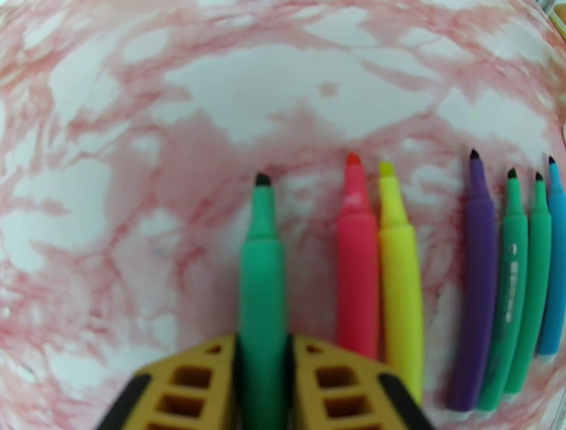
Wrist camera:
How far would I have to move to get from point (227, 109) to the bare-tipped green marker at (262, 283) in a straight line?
about 77 mm
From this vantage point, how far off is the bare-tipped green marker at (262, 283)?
about 85 mm
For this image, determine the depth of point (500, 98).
about 127 mm
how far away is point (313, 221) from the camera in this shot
about 111 mm
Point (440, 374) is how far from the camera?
about 93 mm
